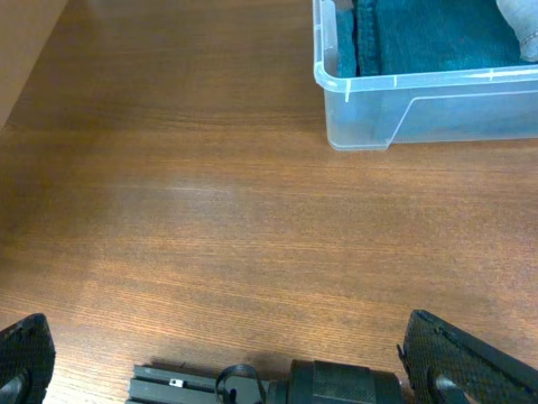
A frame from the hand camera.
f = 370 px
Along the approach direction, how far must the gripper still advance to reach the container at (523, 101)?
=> 29.0 cm.
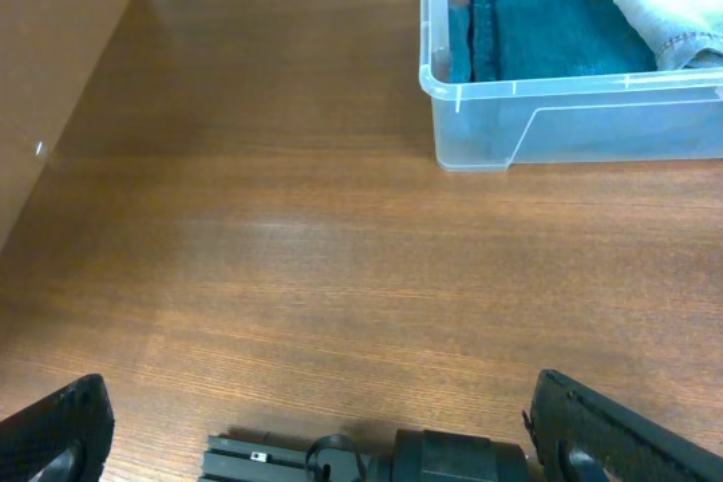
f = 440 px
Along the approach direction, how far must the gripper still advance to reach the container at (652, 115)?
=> 30.7 cm.
